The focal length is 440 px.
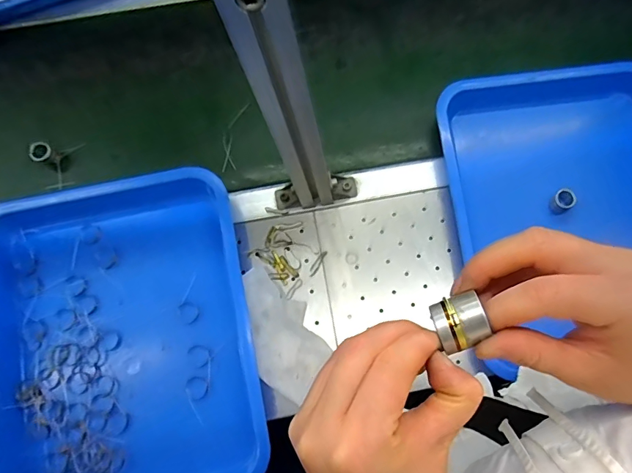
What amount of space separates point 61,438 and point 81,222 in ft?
0.834

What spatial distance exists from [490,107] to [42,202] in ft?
1.854

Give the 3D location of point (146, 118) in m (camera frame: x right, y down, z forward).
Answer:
(-0.221, -0.153, 0.659)

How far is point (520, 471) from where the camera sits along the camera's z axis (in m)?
0.195

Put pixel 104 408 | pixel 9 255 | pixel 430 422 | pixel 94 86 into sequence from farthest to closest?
pixel 94 86, pixel 9 255, pixel 104 408, pixel 430 422

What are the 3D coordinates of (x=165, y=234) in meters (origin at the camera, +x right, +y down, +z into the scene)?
(-0.180, 0.002, 0.581)

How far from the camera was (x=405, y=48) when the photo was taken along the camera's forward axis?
0.637m

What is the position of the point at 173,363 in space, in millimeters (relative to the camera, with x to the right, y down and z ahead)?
(-164, 151, 534)

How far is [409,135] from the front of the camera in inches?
23.58

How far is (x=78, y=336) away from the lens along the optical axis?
1.815 feet

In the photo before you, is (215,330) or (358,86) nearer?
(215,330)

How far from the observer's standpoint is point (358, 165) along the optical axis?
59.2cm

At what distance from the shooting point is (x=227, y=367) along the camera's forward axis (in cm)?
52.4

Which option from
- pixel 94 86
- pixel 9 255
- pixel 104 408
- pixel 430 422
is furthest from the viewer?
pixel 94 86

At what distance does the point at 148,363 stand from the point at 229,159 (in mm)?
273

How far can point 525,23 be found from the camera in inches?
24.37

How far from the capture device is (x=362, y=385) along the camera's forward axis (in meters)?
0.169

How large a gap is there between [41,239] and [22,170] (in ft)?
0.364

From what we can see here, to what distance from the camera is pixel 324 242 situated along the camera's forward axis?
56.0cm

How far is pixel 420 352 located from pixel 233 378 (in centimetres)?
38.4

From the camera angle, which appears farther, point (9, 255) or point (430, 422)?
point (9, 255)

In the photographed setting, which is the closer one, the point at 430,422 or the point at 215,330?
the point at 430,422

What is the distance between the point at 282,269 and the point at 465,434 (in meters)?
0.299
